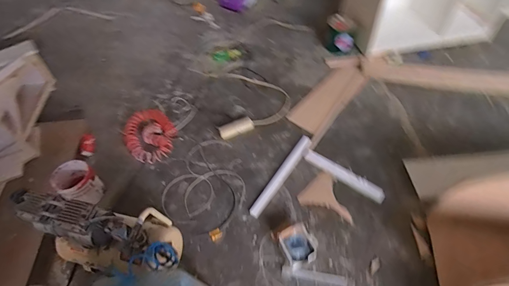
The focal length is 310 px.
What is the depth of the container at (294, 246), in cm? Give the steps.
Endpoints: (289, 225), (308, 263)
Real size: about 19.0 cm
Size in pixels = sqrt((308 - 289)^2 + (263 - 225)^2) = 42 px
Depth = focal length * real size / size in pixels = 310 * 19.0 / 42 = 140.2 cm
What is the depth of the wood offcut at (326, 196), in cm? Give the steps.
Endpoints: (297, 196), (352, 217)
Real size: about 30.0 cm
Size in pixels = sqrt((352 - 297)^2 + (217 - 196)^2) = 59 px
Depth = focal length * real size / size in pixels = 310 * 30.0 / 59 = 157.6 cm
